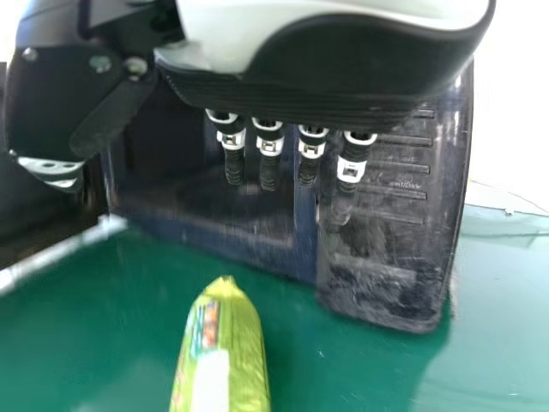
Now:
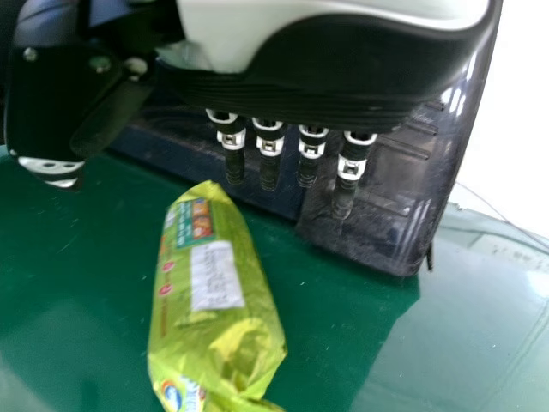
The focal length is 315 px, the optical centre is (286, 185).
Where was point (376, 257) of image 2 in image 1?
[392, 319]
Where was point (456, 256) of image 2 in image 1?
[495, 284]
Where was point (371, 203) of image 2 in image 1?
[377, 272]
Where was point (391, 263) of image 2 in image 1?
[408, 323]
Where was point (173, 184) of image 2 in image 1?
[210, 259]
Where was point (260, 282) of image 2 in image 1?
[250, 386]
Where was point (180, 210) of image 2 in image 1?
[196, 316]
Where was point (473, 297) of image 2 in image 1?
[504, 336]
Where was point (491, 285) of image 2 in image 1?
[530, 314]
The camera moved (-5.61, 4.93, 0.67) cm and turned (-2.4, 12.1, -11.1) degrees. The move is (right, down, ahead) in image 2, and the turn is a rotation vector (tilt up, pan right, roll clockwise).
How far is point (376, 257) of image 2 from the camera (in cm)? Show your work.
In image 1: (392, 319)
Lens distortion: too large to triangulate
Depth ≈ 23.5 cm
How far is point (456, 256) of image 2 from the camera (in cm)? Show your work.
In image 1: (495, 284)
Lens distortion: too large to triangulate
Depth ≈ 32.3 cm
